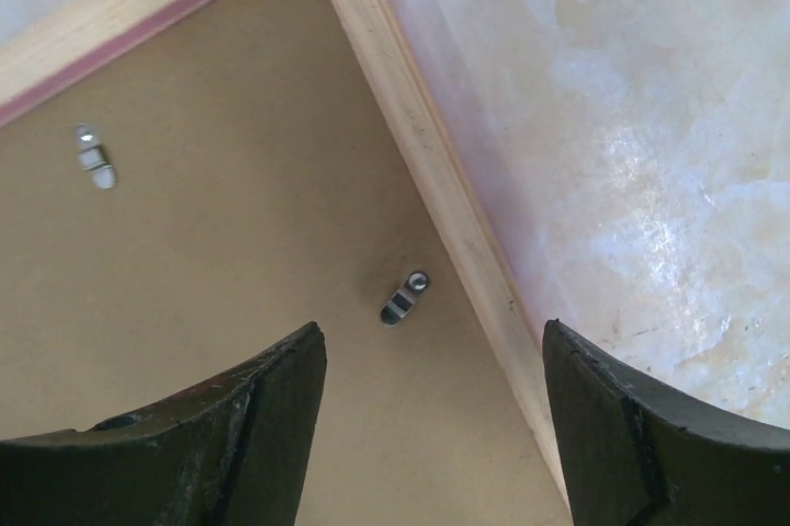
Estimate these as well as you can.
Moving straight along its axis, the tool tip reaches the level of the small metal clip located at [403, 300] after 2 centimetres.
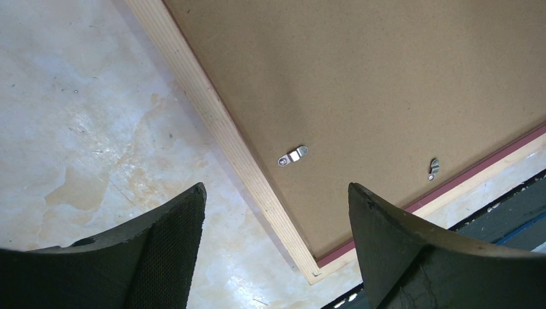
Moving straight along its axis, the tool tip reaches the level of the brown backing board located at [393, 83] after 10 centimetres.
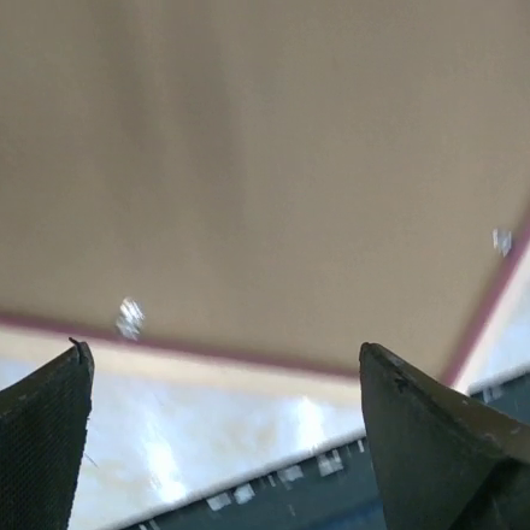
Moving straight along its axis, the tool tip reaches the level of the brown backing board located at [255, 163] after 12 centimetres.
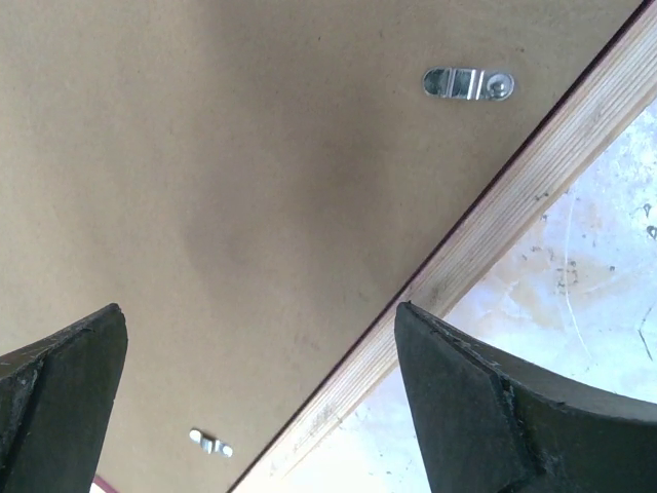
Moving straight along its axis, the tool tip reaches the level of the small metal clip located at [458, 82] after 4 centimetres.
